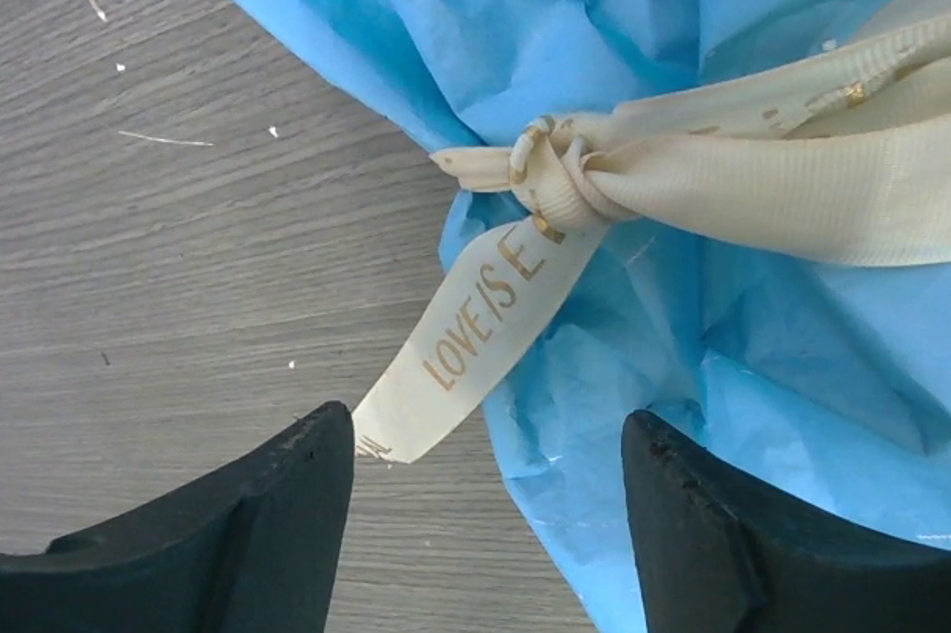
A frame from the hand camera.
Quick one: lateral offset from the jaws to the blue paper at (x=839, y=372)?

Something like 59 millimeters to the right.

